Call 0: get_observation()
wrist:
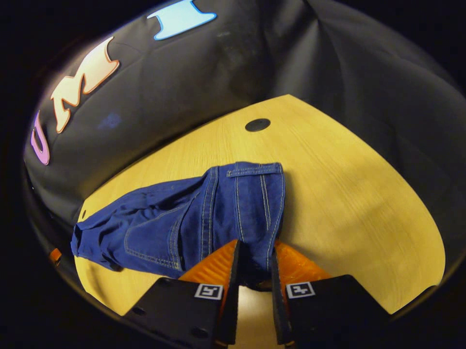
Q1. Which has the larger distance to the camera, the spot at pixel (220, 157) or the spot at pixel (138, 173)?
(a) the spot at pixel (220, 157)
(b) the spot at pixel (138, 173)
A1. b

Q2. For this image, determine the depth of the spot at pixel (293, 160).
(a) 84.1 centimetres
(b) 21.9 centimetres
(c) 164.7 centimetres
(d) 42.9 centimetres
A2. b

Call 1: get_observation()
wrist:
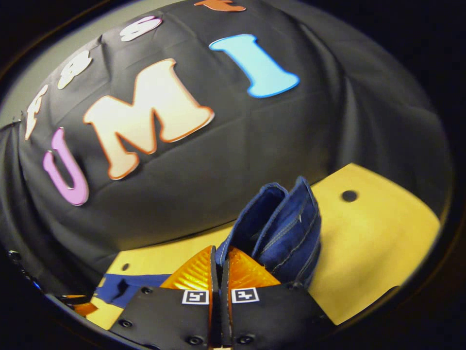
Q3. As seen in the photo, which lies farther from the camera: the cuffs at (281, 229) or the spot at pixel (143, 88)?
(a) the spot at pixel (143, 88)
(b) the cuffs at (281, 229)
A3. a

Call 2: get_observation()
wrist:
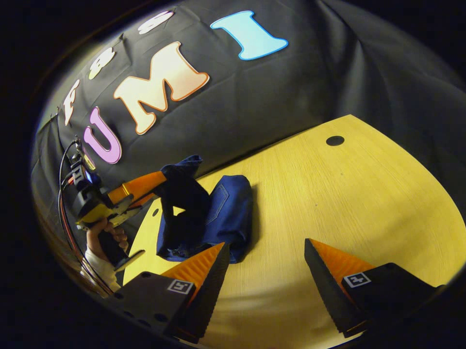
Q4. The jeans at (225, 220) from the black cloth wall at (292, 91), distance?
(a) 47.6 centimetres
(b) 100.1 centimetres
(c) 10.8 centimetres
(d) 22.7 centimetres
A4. a

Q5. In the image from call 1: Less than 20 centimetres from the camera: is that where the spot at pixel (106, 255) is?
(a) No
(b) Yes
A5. a

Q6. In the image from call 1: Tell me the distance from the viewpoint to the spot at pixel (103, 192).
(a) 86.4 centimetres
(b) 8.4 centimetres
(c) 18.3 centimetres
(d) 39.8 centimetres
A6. d

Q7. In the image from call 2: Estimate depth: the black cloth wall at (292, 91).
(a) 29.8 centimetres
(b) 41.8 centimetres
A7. b

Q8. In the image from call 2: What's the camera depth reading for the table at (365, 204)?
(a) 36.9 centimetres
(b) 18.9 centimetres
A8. b

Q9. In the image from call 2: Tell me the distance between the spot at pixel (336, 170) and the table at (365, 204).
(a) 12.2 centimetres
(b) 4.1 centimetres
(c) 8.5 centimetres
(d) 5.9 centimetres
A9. a

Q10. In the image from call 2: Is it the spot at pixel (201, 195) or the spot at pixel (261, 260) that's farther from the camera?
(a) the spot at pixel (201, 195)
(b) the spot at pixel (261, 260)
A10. a

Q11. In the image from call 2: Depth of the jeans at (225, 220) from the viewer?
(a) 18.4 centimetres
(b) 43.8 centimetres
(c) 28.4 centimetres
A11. c

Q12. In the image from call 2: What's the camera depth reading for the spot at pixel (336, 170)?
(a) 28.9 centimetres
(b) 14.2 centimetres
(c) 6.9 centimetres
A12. a

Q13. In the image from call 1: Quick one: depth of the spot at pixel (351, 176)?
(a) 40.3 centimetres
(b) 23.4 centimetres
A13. a

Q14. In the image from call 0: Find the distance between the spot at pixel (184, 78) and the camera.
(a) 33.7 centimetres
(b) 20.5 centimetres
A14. a

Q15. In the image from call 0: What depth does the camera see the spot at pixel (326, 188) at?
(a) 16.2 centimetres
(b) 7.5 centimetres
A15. a

